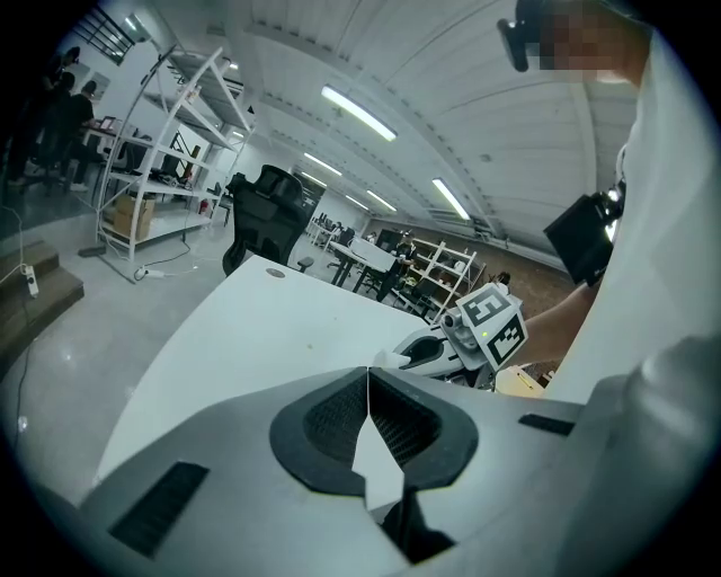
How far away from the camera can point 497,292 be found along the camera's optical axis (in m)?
0.184

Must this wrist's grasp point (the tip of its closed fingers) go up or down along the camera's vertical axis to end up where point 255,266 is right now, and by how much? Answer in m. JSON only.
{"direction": "up", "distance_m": 0.109}

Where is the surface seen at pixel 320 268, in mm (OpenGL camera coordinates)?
(-954, 399, -3686)

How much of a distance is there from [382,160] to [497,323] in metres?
4.301

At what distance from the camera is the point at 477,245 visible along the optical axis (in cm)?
369.5

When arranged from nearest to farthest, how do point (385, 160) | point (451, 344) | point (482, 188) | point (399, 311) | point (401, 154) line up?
point (451, 344) < point (399, 311) < point (482, 188) < point (401, 154) < point (385, 160)

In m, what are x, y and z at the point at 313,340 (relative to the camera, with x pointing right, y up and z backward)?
(-0.088, -0.096, -0.288)

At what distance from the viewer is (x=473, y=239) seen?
3.778 meters

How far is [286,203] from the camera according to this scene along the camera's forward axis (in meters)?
0.762

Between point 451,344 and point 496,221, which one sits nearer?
point 451,344

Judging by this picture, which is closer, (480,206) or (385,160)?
(480,206)

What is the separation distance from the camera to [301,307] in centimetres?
36.8

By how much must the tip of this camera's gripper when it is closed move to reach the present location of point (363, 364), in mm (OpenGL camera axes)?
(-8, -91, -188)

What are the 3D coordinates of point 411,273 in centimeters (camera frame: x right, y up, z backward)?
(132.9, 37.3, -458.3)

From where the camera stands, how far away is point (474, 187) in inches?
94.21

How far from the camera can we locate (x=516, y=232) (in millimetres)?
2750

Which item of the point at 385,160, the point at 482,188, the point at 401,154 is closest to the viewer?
the point at 482,188

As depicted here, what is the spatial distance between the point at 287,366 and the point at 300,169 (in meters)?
5.848

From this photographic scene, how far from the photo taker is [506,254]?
308.6cm

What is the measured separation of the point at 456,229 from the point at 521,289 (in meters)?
2.232

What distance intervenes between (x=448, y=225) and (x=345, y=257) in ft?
10.670

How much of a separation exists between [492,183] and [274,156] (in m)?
5.539

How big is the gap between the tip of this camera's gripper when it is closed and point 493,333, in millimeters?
136

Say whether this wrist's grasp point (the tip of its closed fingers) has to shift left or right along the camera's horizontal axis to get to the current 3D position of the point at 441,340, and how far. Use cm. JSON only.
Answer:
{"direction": "right", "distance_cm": 10.2}

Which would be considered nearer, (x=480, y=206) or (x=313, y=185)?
(x=480, y=206)

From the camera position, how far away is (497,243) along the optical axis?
319.7 cm

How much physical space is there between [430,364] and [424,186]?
4290 mm
